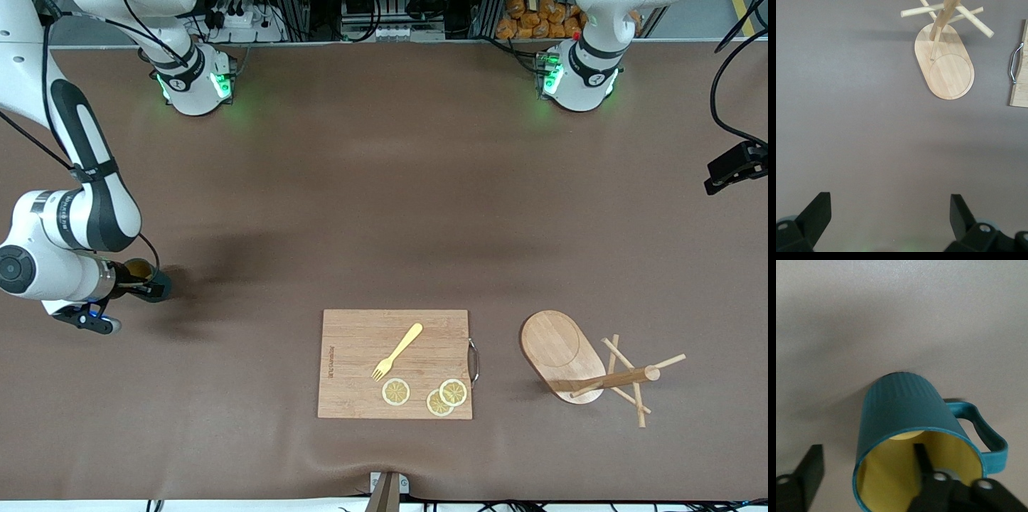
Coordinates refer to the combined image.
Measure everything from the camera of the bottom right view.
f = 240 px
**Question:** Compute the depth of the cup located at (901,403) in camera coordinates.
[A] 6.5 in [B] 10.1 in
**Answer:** A

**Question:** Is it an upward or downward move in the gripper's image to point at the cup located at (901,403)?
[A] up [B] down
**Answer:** A

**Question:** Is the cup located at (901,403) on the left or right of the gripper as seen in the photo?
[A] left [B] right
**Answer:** B

